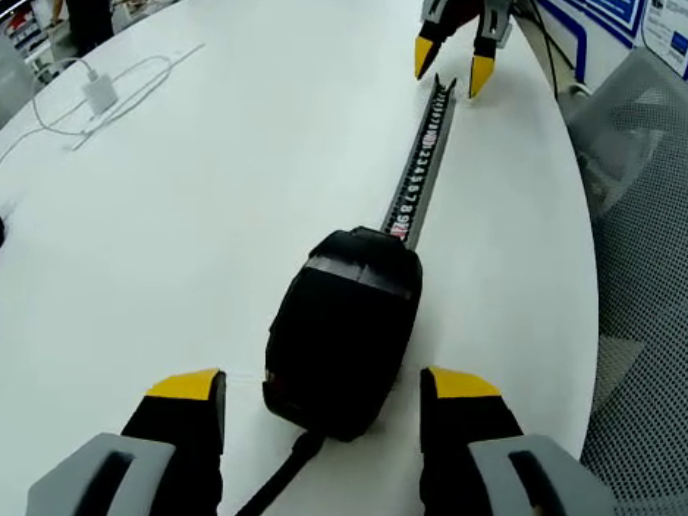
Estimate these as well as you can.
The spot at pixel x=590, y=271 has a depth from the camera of 0.189 m.
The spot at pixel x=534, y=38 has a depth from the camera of 2.105 m.
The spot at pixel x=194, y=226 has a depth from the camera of 0.212 m.
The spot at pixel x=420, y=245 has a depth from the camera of 0.203 m.
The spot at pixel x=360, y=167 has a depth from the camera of 0.240 m.
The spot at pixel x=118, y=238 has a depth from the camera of 0.207 m.
